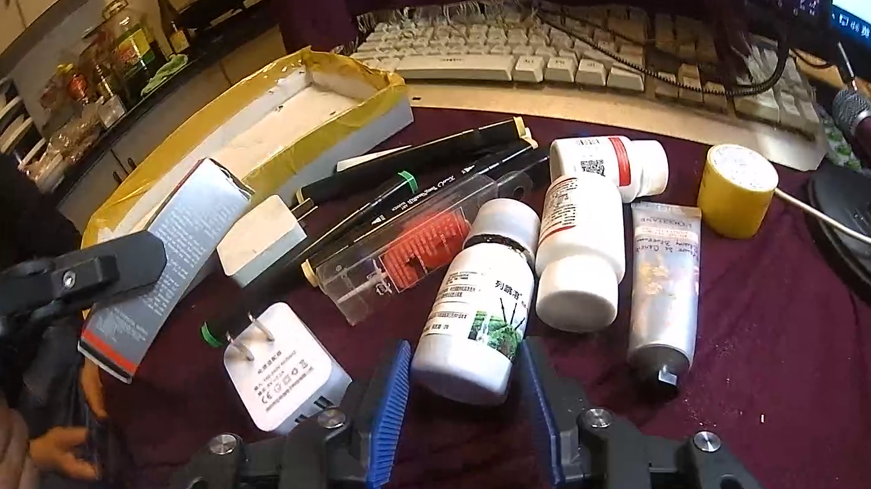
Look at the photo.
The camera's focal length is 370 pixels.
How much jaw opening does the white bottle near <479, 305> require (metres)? 0.03 metres
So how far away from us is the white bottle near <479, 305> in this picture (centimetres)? 12 centimetres
